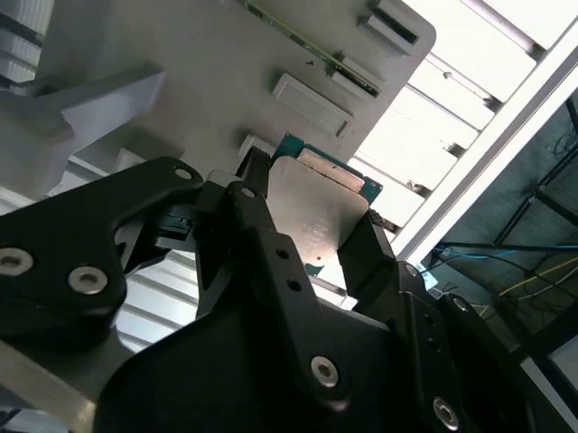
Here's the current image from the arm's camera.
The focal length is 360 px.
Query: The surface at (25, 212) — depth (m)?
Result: 0.070
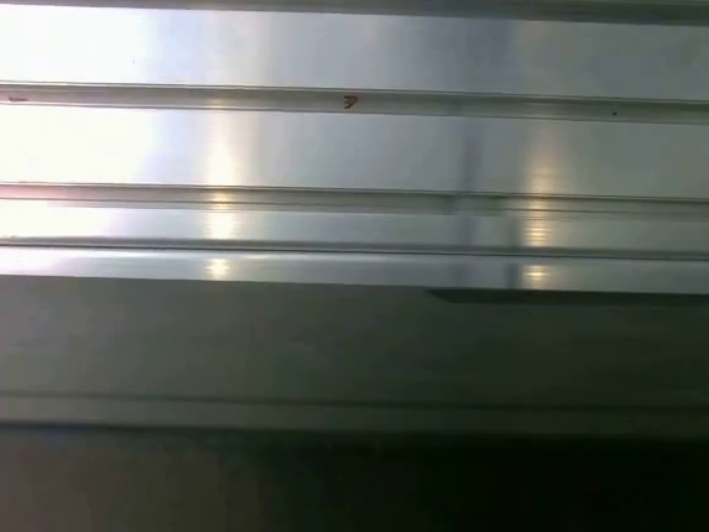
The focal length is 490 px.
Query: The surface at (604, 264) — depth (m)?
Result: 0.217
